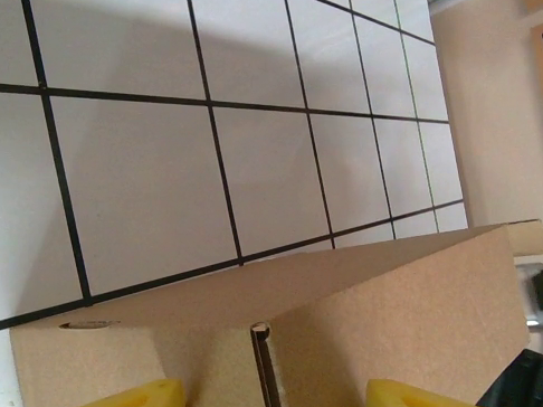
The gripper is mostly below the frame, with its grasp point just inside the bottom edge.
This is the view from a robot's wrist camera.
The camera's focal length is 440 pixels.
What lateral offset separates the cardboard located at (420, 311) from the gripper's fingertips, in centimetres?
right: 4

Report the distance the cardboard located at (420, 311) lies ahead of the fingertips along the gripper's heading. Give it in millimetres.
33

